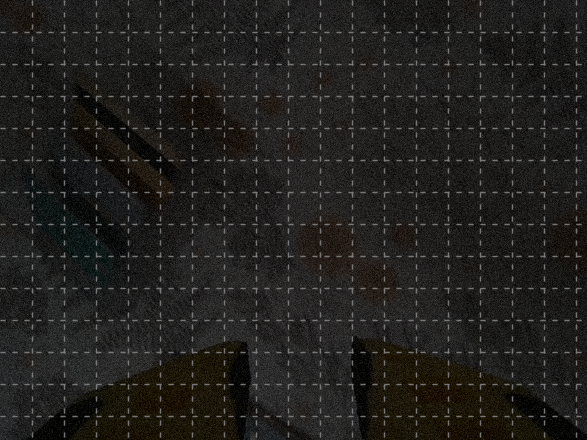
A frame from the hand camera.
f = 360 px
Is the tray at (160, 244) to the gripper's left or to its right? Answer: Left
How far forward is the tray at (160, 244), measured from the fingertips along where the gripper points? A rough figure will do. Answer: 150 mm
